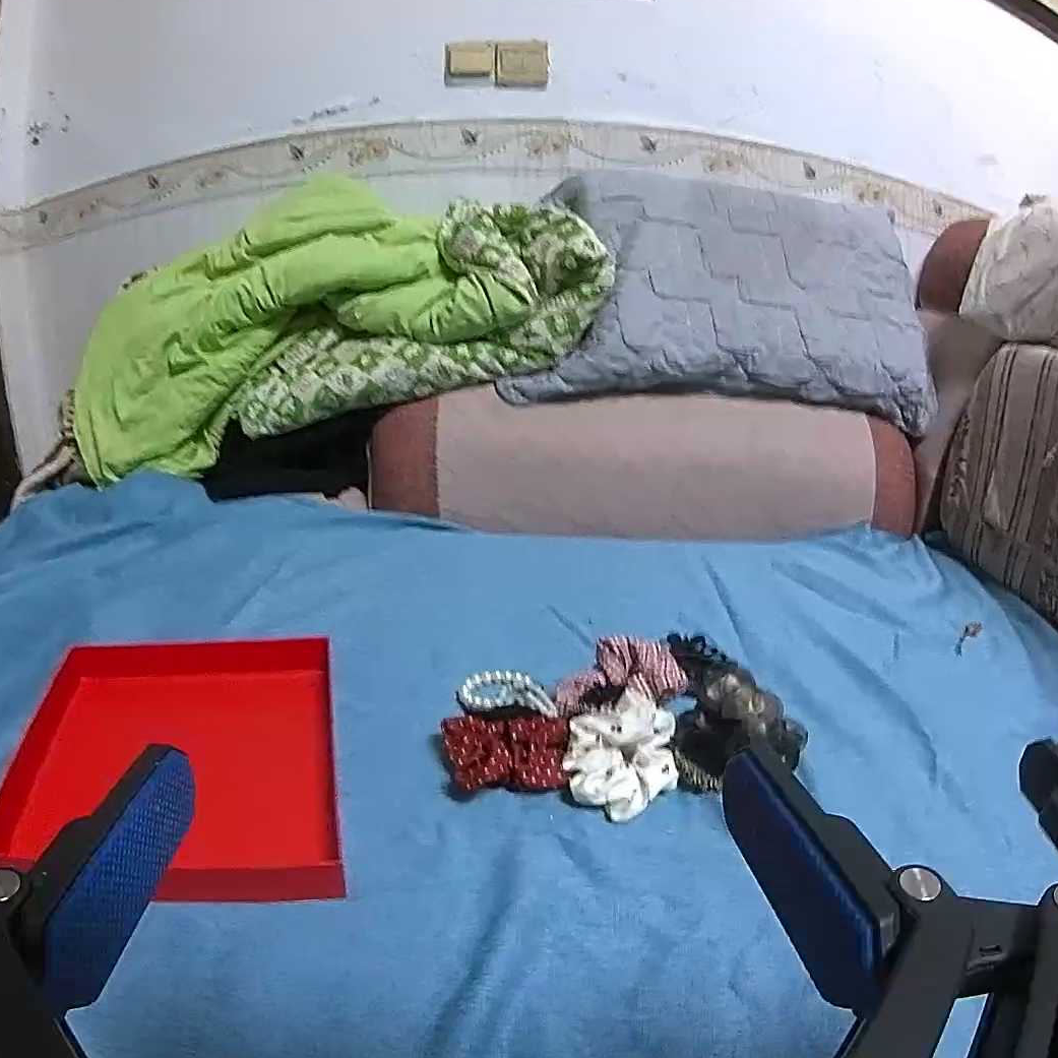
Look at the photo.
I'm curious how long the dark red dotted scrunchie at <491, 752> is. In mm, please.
79 millimeters

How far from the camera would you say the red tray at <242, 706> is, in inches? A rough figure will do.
18 inches

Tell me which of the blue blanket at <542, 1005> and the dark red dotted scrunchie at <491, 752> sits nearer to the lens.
The blue blanket

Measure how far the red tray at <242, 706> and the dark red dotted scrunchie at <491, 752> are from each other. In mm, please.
204 millimeters

